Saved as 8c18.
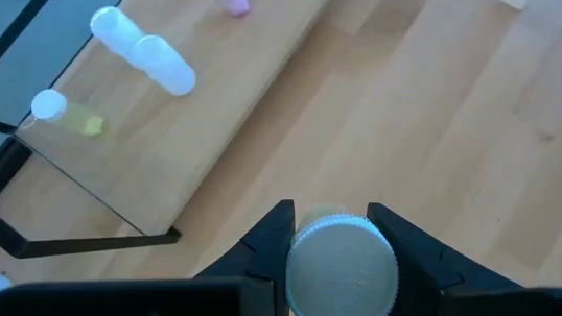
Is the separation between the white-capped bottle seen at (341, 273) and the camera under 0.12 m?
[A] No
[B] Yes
B
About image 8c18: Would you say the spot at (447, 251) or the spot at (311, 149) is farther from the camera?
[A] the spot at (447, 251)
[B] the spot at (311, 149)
B
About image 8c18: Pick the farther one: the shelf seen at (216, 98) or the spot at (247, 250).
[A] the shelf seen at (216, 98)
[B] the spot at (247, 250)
A
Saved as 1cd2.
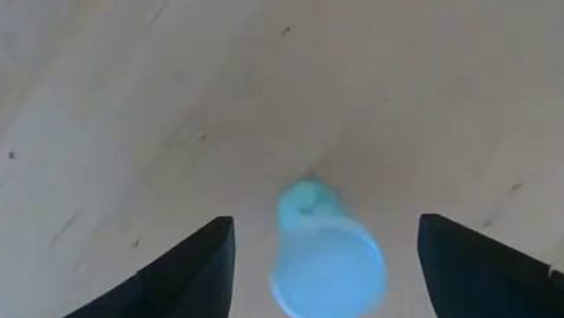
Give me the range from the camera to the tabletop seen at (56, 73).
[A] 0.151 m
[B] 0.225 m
A
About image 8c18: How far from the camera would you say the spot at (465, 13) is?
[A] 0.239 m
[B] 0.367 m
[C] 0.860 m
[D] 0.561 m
B
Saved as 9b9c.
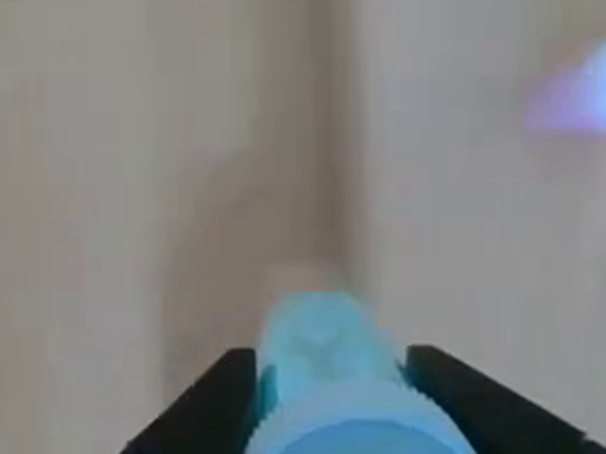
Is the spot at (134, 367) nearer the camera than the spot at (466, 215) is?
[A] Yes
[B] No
B
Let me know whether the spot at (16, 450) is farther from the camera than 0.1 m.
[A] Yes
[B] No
A
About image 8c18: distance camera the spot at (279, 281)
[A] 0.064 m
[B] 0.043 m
A
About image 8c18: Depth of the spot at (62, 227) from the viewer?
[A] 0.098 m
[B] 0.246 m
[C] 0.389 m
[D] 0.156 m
C
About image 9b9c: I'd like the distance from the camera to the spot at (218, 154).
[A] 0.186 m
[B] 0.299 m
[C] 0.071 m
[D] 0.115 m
B
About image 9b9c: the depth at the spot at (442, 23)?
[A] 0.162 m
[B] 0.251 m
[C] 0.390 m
B
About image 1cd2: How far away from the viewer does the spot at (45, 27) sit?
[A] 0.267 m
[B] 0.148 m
B
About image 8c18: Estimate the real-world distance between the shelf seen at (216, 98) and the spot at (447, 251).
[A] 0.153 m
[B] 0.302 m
B
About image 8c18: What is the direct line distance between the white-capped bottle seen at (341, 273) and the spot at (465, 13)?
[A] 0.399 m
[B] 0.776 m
A
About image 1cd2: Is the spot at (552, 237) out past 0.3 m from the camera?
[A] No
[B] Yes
A
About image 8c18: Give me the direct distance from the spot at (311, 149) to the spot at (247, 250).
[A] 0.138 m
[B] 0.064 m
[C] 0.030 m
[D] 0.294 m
D
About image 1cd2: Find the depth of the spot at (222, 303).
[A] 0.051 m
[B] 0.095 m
B
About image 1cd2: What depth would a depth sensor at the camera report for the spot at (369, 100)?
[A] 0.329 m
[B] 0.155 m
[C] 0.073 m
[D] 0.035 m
B
